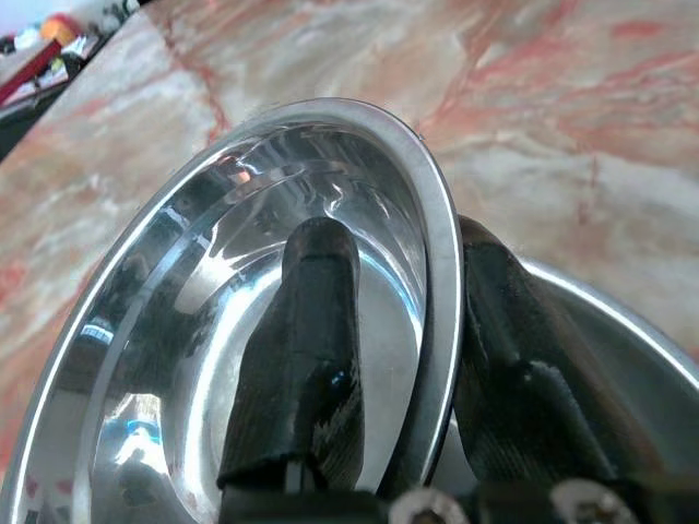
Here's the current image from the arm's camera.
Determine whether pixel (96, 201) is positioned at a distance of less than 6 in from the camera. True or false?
False.
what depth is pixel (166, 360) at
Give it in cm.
About 15.2 cm.
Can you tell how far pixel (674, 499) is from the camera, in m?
About 0.055 m.
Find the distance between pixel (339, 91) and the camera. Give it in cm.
About 32.4 cm.
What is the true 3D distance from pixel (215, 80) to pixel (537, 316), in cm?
About 46.4 cm.
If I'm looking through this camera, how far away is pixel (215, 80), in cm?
About 45.2 cm.
